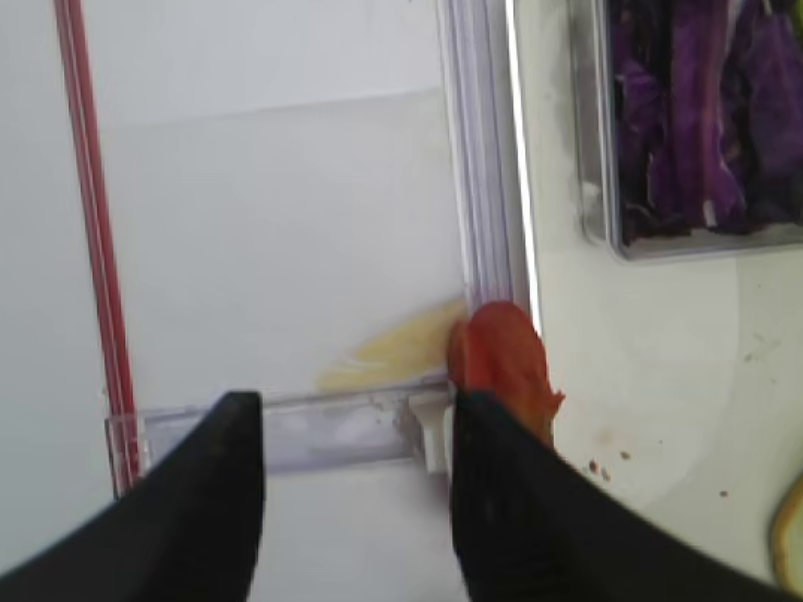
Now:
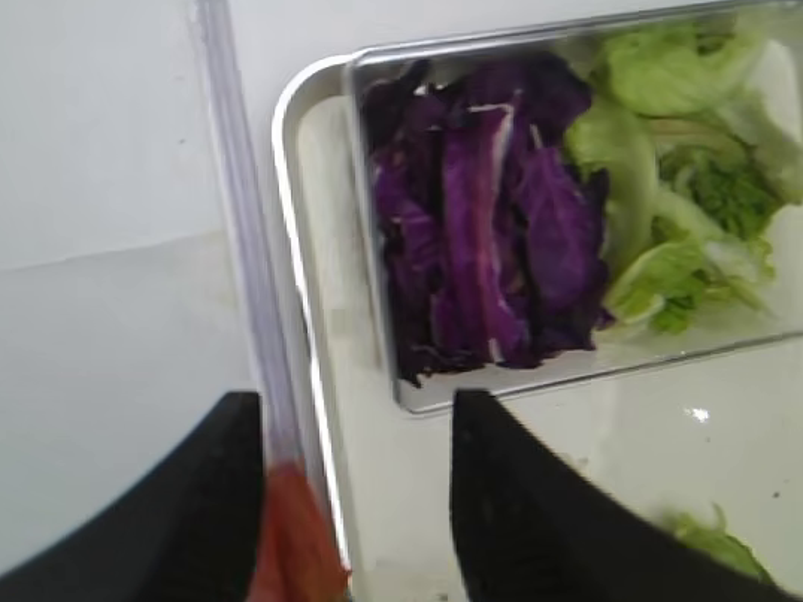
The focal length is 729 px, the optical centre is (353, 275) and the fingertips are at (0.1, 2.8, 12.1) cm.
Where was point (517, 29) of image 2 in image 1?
out of view
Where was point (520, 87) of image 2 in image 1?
out of view
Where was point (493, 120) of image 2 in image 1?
out of view
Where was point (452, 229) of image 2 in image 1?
[678, 88]
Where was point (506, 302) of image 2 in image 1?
[726, 165]
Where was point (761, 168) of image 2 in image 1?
out of view
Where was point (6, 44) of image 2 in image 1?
out of view
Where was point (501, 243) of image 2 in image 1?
[725, 106]
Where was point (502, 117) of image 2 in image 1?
out of view
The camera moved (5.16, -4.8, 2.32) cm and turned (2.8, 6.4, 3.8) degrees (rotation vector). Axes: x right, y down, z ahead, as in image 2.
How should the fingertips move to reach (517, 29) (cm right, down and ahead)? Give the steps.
Match in image 1: out of view, so can't triangulate
Depth by eye: about 31.1 cm
Right of the camera = (x - centre x) * depth / focal length = (517 - 353) * 31.1 / 729 = 7.0 cm
Down from the camera = (y - centre y) * depth / focal length = (29 - 275) * 31.1 / 729 = -10.5 cm
Offset = (right, down, depth) - fingertips = (7.0, -10.5, 31.1) - (0.1, 2.8, 12.1) = (6.9, -13.3, 19.0) cm
Is that point where the fingertips would close? no
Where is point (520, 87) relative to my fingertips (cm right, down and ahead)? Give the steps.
Match in image 1: out of view, so can't triangulate
Depth by eye: about 29.4 cm
Right of the camera = (x - centre x) * depth / focal length = (520 - 353) * 29.4 / 729 = 6.7 cm
Down from the camera = (y - centre y) * depth / focal length = (87 - 275) * 29.4 / 729 = -7.6 cm
Offset = (right, down, depth) - fingertips = (6.7, -7.6, 29.4) - (0.1, 2.8, 12.1) = (6.6, -10.4, 17.3) cm
Is that point where the fingertips would close? no
